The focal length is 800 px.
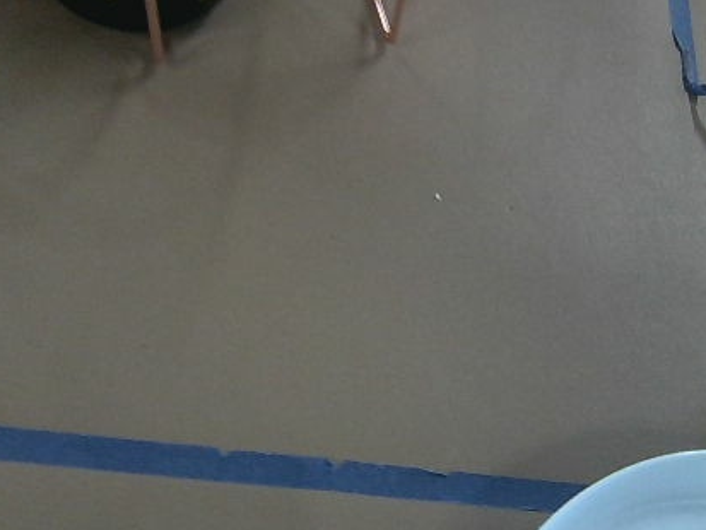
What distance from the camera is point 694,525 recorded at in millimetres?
241

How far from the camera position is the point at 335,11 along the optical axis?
0.317 m

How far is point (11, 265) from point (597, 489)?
7.50 inches

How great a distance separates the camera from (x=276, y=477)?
238mm

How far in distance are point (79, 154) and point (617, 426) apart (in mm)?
202

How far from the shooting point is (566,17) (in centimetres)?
33.4

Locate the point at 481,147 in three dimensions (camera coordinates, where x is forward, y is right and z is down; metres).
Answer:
(0.299, 0.049, -0.044)

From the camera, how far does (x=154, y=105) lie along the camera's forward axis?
0.942 ft

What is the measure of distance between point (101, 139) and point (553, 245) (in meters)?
0.162

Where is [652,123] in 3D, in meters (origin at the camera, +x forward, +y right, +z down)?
(0.316, 0.122, -0.058)

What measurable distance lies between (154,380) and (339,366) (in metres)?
0.056

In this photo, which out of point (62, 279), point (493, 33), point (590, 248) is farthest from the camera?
point (493, 33)

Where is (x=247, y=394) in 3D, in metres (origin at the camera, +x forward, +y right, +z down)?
(0.248, -0.032, 0.040)

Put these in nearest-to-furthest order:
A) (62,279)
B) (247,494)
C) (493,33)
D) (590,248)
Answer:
(247,494) < (62,279) < (590,248) < (493,33)

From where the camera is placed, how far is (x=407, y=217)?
282 mm

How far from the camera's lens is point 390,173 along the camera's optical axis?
289mm

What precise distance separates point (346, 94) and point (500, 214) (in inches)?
2.89

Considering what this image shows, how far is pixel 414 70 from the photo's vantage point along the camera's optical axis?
310 millimetres

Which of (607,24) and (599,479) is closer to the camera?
(599,479)

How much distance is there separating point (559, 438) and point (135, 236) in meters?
0.153

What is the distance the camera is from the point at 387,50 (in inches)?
12.30

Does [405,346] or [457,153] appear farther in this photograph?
[457,153]

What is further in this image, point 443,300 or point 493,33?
point 493,33
